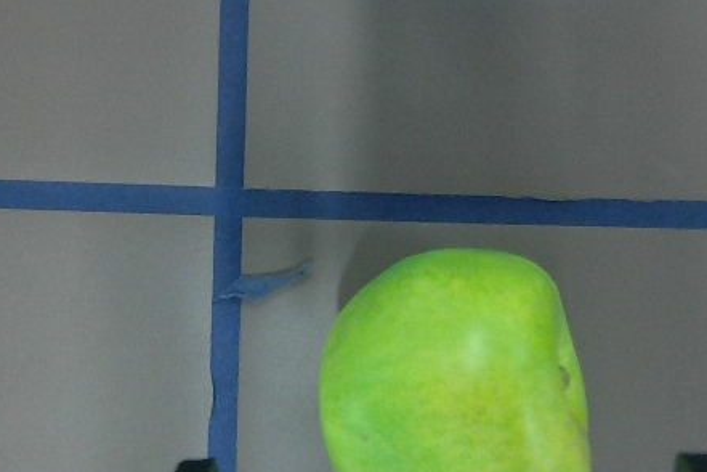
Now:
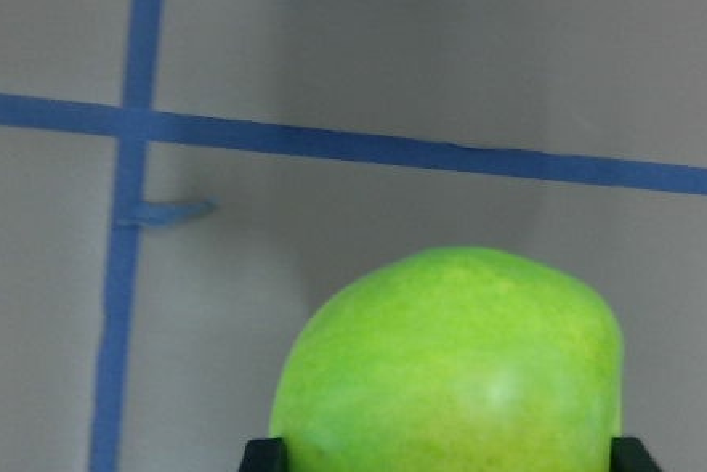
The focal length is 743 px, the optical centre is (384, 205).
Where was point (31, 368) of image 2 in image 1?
[146, 439]
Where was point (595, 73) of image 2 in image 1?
[676, 115]
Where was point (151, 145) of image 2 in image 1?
[245, 221]
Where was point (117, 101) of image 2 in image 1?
[212, 182]
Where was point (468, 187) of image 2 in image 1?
[554, 239]
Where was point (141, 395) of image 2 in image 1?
[248, 462]
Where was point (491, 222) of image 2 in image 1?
[581, 273]
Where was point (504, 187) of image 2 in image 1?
[591, 237]
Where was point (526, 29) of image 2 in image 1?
[600, 79]
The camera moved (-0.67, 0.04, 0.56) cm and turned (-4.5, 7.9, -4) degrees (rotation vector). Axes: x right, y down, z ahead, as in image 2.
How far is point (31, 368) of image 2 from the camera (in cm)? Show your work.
Match in image 1: (146, 439)
Lens distortion: small
Without the rotation = (146, 439) rotated by (4.5, -7.9, 4) degrees = (19, 366)
Disparity in x = 19 - 31 = -12 px
Pixels from centre = 19 - 384 = -365 px
Depth = (focal length · move right - pixels from centre · move ahead) / disparity = (743 · (-0.67) - (-365) · 0.56) / (-12) = (-497.81 - (-204.4)) / (-12) = -293.41 / (-12) = 24.5 cm
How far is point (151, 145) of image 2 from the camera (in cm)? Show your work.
Match in image 1: (245, 221)
Lens distortion: small
Without the rotation = (245, 221) rotated by (4.5, -7.9, 4) degrees = (136, 148)
Disparity in x = 136 - 151 = -15 px
Pixels from centre = 136 - 384 = -248 px
Depth = (focal length · move right - pixels from centre · move ahead) / disparity = (743 · (-0.67) - (-248) · 0.56) / (-15) = (-497.81 - (-138.88)) / (-15) = -358.93 / (-15) = 23.9 cm
